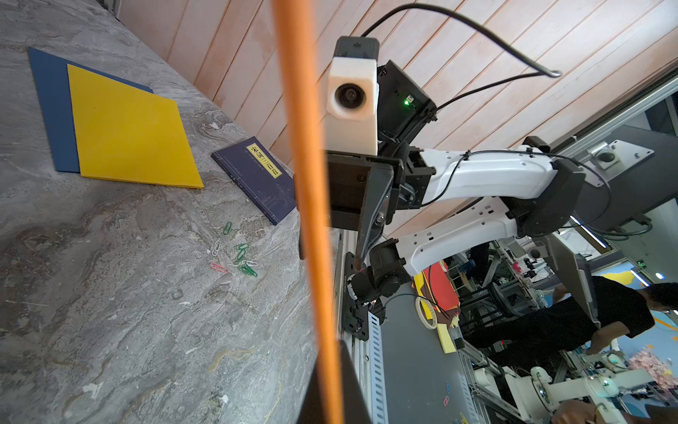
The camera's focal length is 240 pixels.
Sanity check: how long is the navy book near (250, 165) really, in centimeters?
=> 17.9 cm
